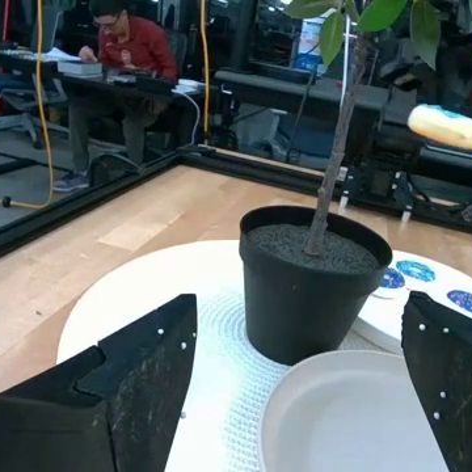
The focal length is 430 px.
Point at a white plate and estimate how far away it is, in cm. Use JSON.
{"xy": [345, 424], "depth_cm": 29.4}
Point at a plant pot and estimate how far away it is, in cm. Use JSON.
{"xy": [304, 302], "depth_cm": 30.1}
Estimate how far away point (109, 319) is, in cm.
35.3
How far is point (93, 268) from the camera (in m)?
0.429
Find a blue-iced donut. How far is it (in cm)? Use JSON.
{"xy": [462, 296], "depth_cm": 45.4}
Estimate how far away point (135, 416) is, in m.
0.065
